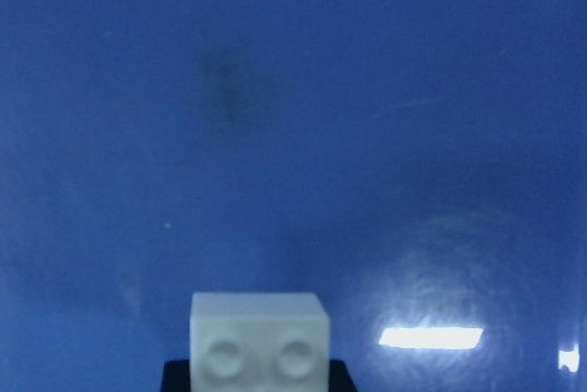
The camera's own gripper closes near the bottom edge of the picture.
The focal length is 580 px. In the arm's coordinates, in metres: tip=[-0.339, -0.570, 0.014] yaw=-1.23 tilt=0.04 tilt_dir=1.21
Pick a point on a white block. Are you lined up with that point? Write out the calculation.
White block: pixel (257, 343)
Going straight down, the gripper lands at: (259, 390)
Offset right in the picture ≈ -0.001 m
Offset up in the picture ≈ 0.022 m
Picture right, in the arm's axes = (cos(yaw), sin(yaw)) = (cos(-1.23), sin(-1.23)) = (0.334, -0.942)
Picture up, in the arm's axes = (-sin(yaw), cos(yaw)) = (0.942, 0.334)
Move = offset right × picture right + offset up × picture up = -0.001 × (0.334, -0.942) + 0.022 × (0.942, 0.334) = (0.020, 0.008) m
Target = tip + move = (-0.339, -0.570) + (0.020, 0.008) = (-0.319, -0.562) m
Length of the move = √(0.020² + 0.008²) = 0.022 m
Lined up (within 0.02 m)? 0.022 ≥ 0.02, so no
